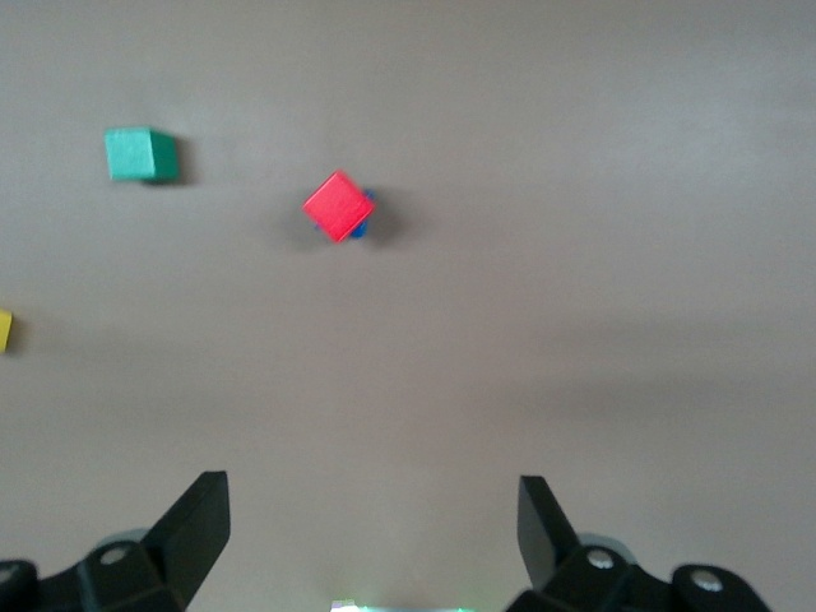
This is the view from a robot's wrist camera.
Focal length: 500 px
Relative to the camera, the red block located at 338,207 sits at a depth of 46.4 centimeters.
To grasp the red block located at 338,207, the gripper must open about 5.0 centimeters.
